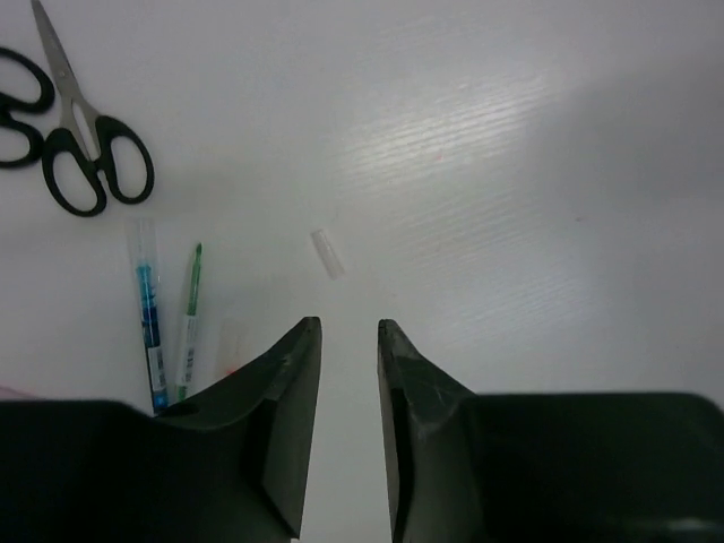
I want the one farther from the camera, the spot at (94, 438) or the spot at (654, 347).
Answer: the spot at (654, 347)
please estimate depth for the spot at (363, 122)
Answer: 26.9 cm
Find the depth of the spot at (18, 215).
Answer: 25.7 cm
Looking at this photo, what's the depth of the spot at (335, 311)?
Answer: 29.3 cm
what's the real distance the spot at (335, 311) to the spot at (540, 125)
Answer: 17.9 cm
